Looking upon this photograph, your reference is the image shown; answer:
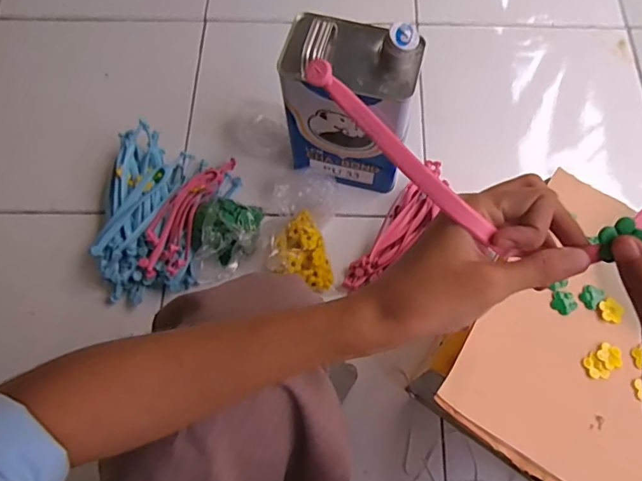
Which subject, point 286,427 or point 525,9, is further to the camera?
point 525,9

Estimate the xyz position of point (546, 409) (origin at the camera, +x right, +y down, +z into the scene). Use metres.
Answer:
(0.202, 0.151, 0.432)

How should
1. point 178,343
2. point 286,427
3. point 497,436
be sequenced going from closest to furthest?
point 178,343
point 286,427
point 497,436

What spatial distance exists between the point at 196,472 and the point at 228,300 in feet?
0.347

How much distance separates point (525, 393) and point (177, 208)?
20.12 inches

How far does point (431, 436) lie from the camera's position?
64.5cm

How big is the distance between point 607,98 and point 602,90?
0.017 meters

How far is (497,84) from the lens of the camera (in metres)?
0.878

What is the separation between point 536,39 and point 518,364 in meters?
0.685

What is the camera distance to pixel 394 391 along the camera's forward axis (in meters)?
0.669

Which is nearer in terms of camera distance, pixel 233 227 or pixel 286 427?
pixel 286 427

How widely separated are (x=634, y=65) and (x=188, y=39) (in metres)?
0.789

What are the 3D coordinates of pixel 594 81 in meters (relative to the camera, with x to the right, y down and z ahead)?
(0.486, -0.284, 0.839)

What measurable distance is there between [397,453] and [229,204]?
1.339 feet

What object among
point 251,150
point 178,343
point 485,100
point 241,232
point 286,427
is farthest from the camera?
point 485,100

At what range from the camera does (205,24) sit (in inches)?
35.34

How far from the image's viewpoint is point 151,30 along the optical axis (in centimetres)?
86.2

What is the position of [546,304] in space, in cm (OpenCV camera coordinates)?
(21.8, 6.1, 46.5)

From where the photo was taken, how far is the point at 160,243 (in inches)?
27.72

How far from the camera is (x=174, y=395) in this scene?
0.263m

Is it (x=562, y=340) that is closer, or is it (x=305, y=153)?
(x=562, y=340)

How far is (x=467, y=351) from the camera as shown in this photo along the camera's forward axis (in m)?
0.447

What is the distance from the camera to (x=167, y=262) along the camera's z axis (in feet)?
2.290
